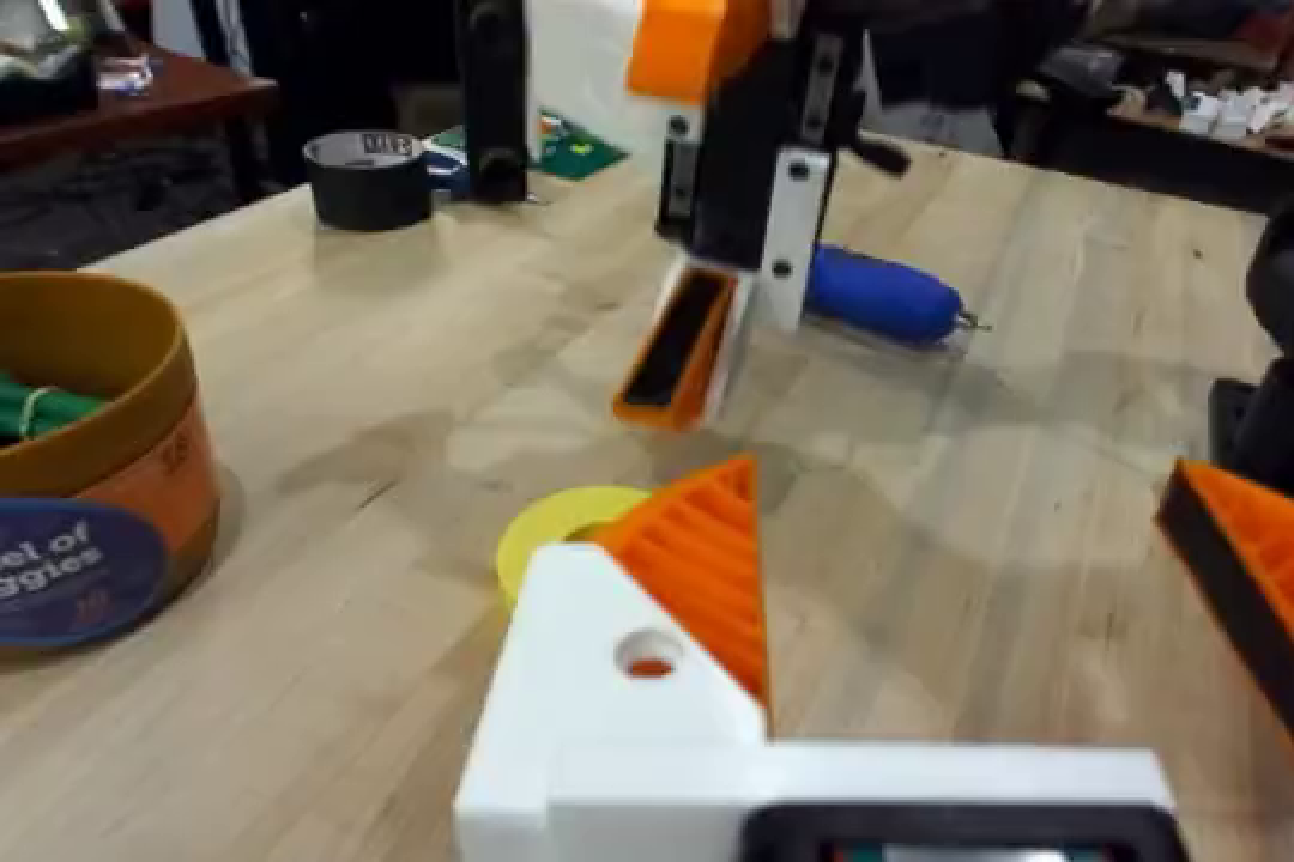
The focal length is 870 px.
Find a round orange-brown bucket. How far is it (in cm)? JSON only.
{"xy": [109, 487], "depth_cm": 30.1}
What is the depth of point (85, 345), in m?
0.375
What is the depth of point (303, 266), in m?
0.594
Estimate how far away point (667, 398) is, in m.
0.359
